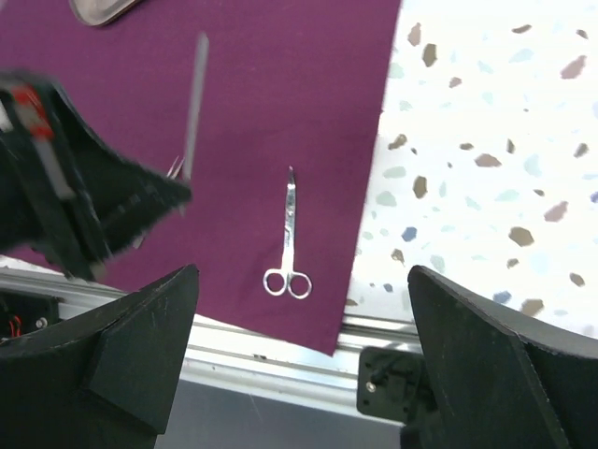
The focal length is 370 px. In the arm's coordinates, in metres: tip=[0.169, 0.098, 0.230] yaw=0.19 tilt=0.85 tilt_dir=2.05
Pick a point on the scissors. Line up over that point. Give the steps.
Scissors: at (285, 271)
Where the gripper would land: (374, 232)
Offset right in the picture: about -0.092 m
Offset up in the picture: about -0.043 m
Picture right, in the arm's axes = (cos(yaw), sin(yaw)) = (cos(0.19), sin(0.19)) = (0.982, 0.189)
Picture up, in the arm's axes = (-sin(yaw), cos(yaw)) = (-0.189, 0.982)
Move = offset right * picture right + offset up * picture up = -0.092 * (0.982, 0.189) + (-0.043) * (-0.189, 0.982) = (-0.082, -0.060) m
New position = tip + move = (0.169, 0.098) + (-0.082, -0.060) = (0.087, 0.038) m
Length of the move = sqrt((-0.082)^2 + (-0.060)^2) = 0.102 m
Lined up before the move (within 0.02 m)? 0.102 >= 0.02, so no
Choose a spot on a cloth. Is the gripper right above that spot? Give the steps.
Cloth: at (293, 93)
Where the gripper would land: (374, 232)
Offset right in the picture: about -0.081 m
Offset up in the picture: about 0.139 m
Picture right, in the arm's axes = (cos(yaw), sin(yaw)) = (cos(0.19), sin(0.19)) = (0.982, 0.189)
Picture up, in the arm's axes = (-sin(yaw), cos(yaw)) = (-0.189, 0.982)
Move = offset right * picture right + offset up * picture up = -0.081 * (0.982, 0.189) + 0.139 * (-0.189, 0.982) = (-0.106, 0.121) m
New position = tip + move = (0.169, 0.098) + (-0.106, 0.121) = (0.063, 0.219) m
Length of the move = sqrt((-0.106)^2 + 0.121^2) = 0.161 m
Lined up (within 0.02 m)? 0.161 >= 0.02, so no
